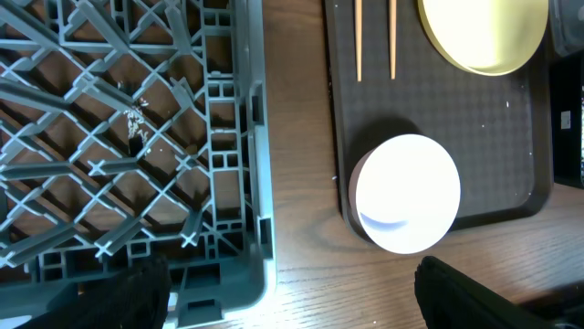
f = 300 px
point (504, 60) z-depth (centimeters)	37
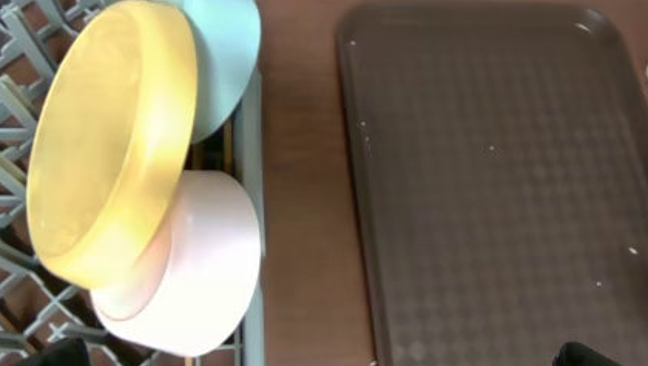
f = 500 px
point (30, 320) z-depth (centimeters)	35
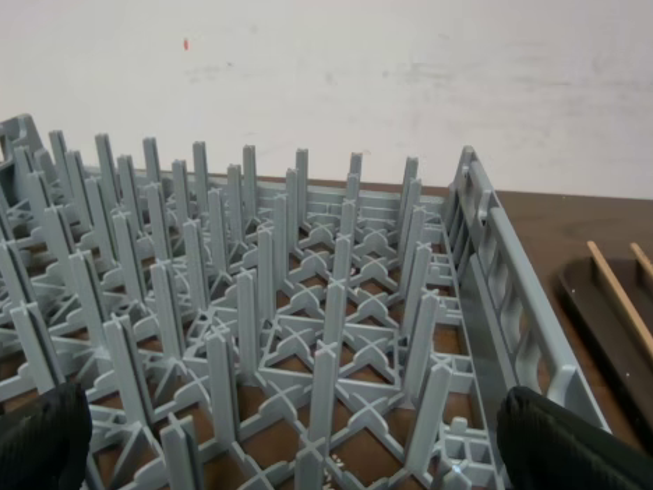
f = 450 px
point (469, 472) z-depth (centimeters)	25
